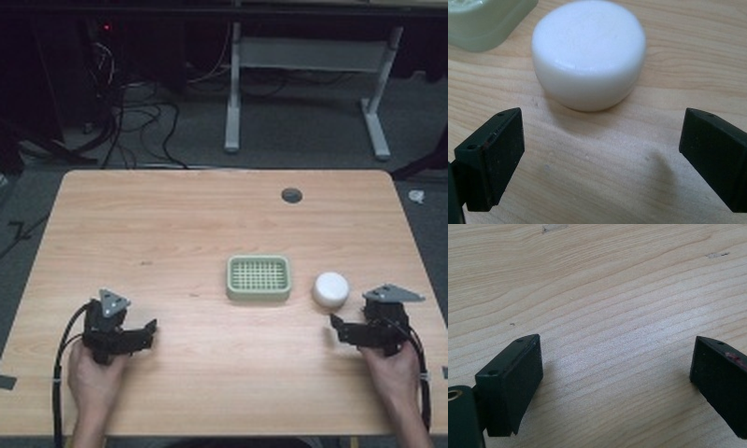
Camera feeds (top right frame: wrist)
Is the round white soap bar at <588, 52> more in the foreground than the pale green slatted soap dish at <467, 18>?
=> Yes.
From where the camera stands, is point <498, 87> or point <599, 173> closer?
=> point <599, 173>
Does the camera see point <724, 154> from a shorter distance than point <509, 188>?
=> Yes.
